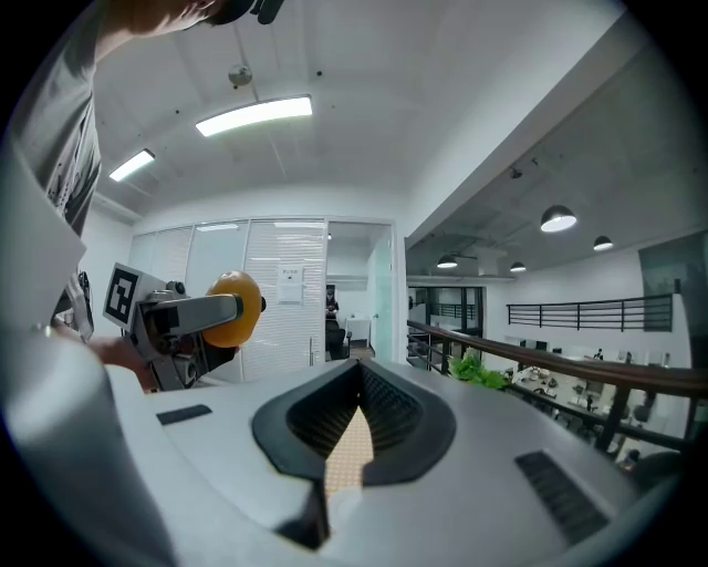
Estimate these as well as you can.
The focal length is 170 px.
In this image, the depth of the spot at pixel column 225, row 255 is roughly 1.99 meters.
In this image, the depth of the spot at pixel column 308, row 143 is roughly 2.08 meters.
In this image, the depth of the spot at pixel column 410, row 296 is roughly 6.23 meters.
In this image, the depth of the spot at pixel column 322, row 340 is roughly 1.96 meters.
